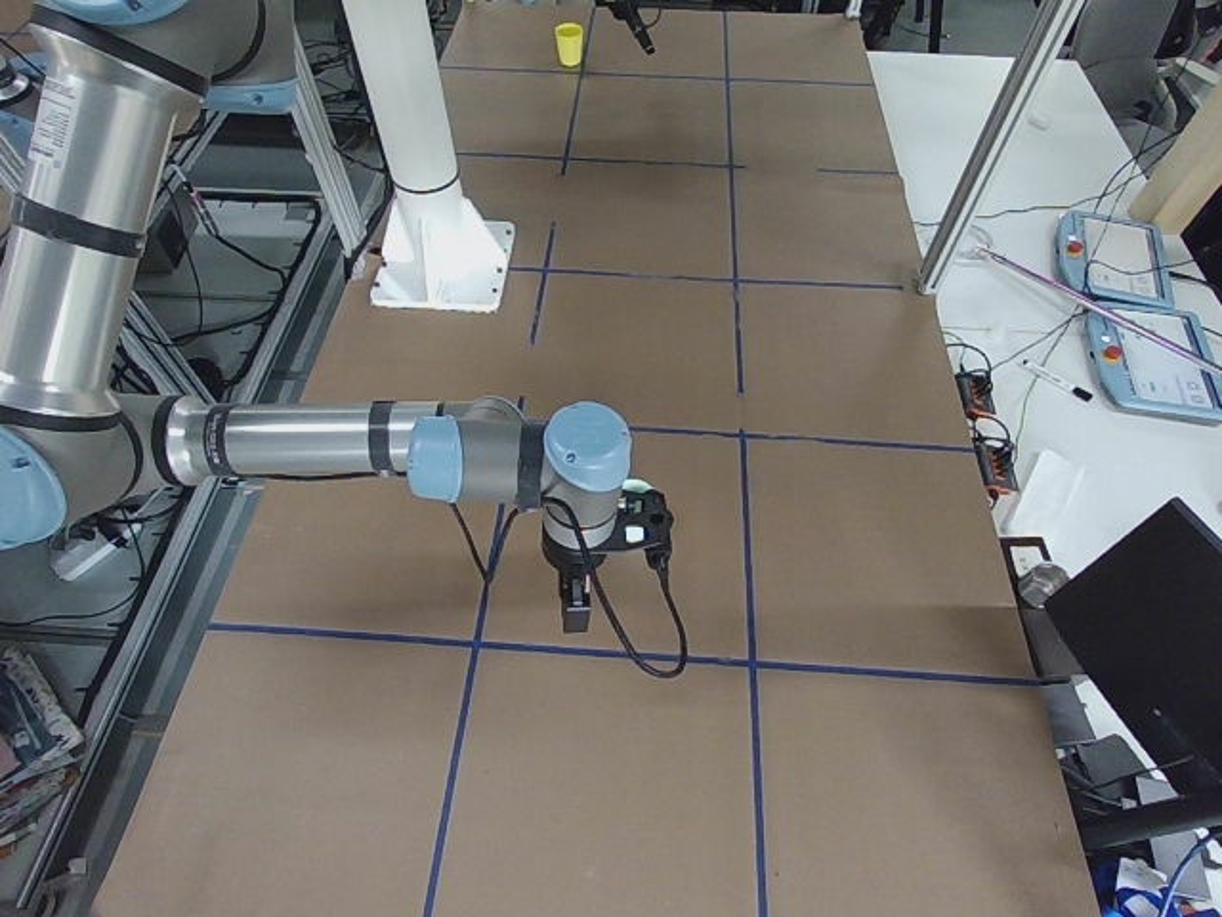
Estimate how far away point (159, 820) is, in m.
0.894
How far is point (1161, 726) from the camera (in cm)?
86.7
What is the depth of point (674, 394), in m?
1.289
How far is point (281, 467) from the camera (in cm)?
72.9
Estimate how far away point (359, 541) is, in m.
1.122
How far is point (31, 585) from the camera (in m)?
1.859
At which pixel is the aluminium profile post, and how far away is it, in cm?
(1051, 39), 101.9 cm
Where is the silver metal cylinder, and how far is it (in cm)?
(1041, 581), 109.8 cm
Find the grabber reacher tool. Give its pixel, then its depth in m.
(1030, 272), 1.636 m
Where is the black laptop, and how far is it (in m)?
(1144, 618), 0.825 m
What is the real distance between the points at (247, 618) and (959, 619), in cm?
105.5
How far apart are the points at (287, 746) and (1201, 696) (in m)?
1.110
